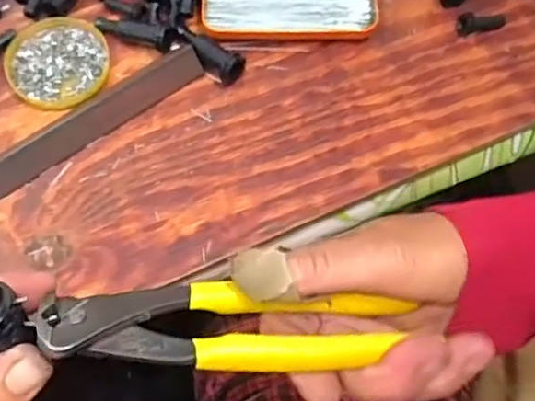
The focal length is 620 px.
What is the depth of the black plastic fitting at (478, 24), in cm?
51.7
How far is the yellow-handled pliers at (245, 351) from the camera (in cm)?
25.1
